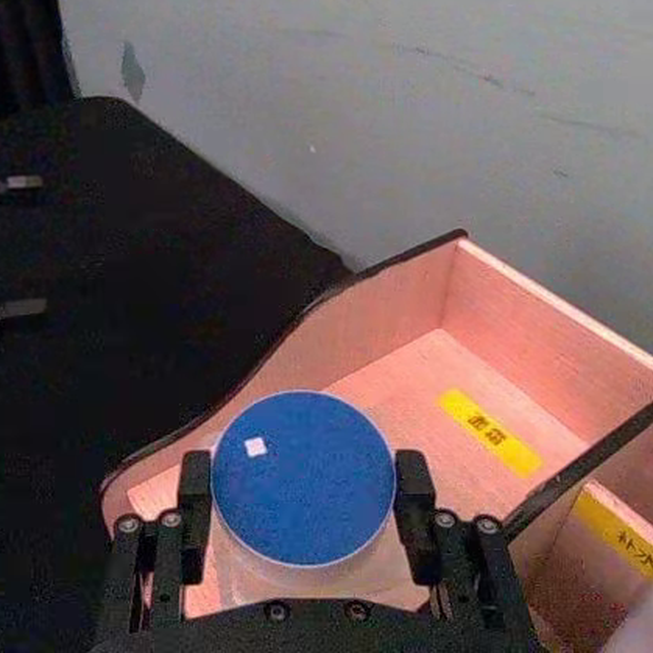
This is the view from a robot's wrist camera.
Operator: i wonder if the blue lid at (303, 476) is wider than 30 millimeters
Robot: Yep
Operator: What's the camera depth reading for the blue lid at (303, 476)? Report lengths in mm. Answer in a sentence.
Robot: The image puts the blue lid at (303, 476) at a depth of 152 millimeters.
